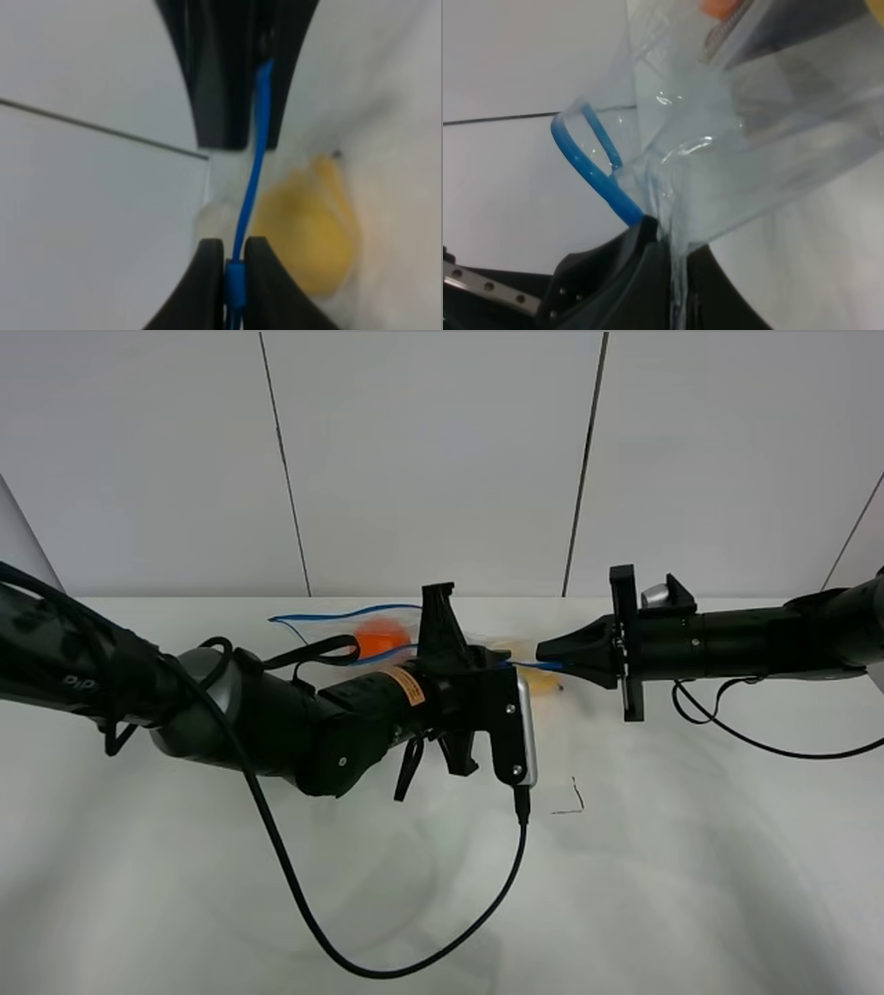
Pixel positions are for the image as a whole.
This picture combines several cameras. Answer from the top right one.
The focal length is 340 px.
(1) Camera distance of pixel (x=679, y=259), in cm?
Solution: 10.0 centimeters
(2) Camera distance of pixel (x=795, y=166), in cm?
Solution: 26.2 centimeters
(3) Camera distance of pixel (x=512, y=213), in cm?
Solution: 34.6 centimeters
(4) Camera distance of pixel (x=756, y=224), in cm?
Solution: 29.7 centimeters
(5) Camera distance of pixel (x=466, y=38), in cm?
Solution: 36.2 centimeters
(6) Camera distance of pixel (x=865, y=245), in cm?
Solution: 22.0 centimeters
